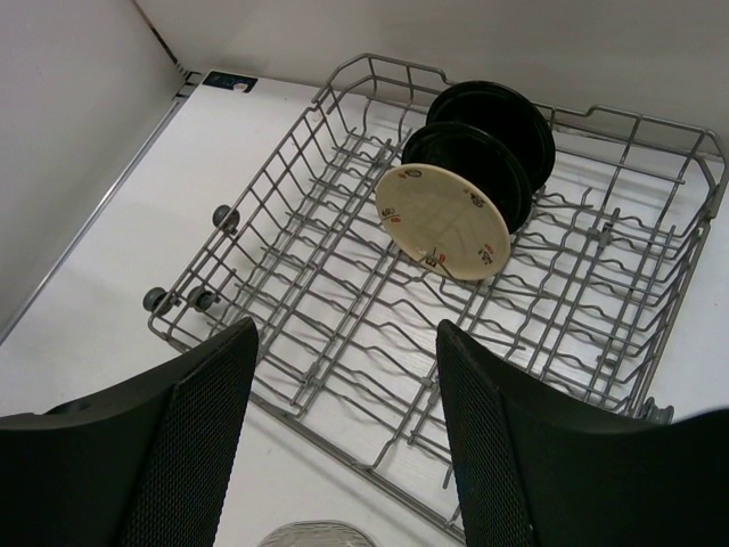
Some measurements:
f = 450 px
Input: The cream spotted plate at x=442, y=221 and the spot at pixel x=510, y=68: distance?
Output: about 8.5 inches
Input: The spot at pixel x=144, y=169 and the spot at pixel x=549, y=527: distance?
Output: about 31.4 inches
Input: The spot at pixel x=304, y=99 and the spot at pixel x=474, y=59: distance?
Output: about 11.1 inches
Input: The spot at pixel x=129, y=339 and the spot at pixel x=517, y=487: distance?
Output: about 24.3 inches
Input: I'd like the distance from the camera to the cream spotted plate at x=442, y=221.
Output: about 18.4 inches
